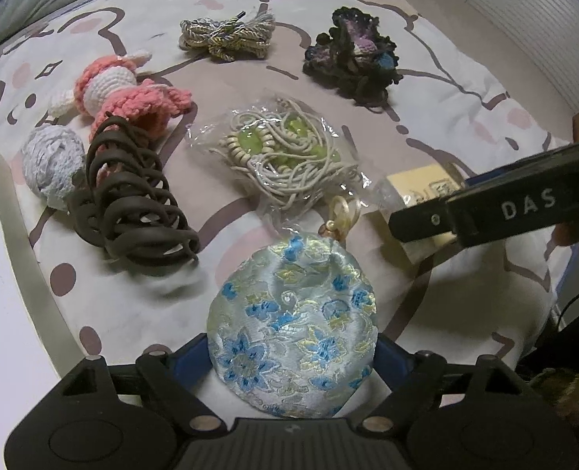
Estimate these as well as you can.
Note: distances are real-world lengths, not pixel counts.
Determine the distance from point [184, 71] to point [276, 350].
25.1 cm.
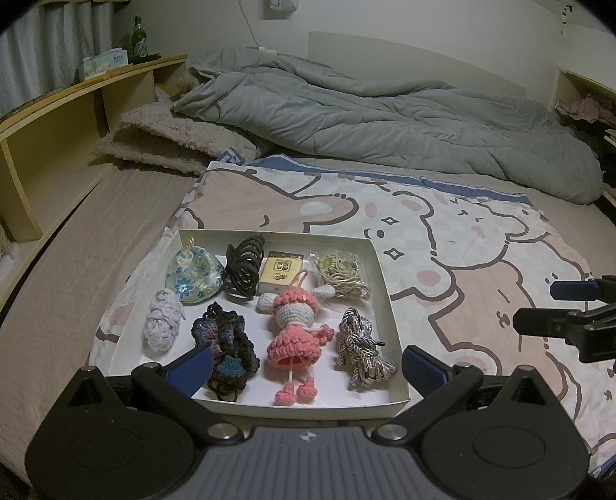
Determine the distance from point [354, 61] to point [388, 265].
106.7 cm.
